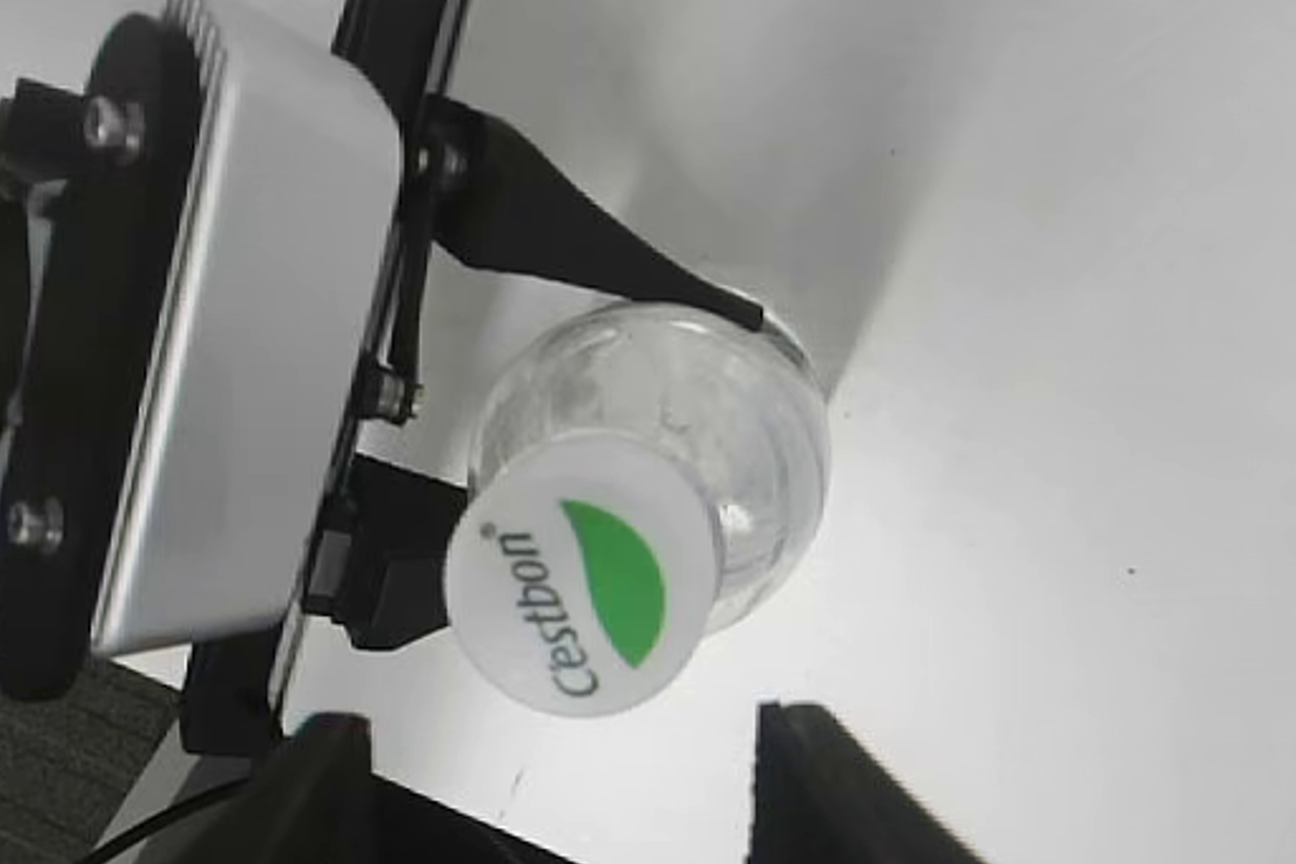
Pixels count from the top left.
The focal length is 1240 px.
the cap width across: 3.4 cm
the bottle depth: 14.3 cm
